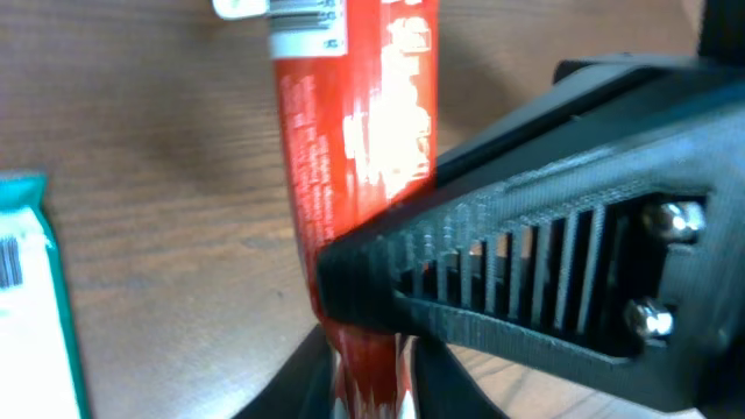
The side offset from the fingertips to the barcode near [12, 274] works out to 205 millimetres to the left.
Laterally, the red packet lies away from the gripper tips by 3 millimetres to the left.
The remaining forward travel before the fingers are even with the barcode near [12, 274] is 103 millimetres.
Seen from the wrist camera, the red packet sits off the gripper axis vertically, at 69 millimetres up.
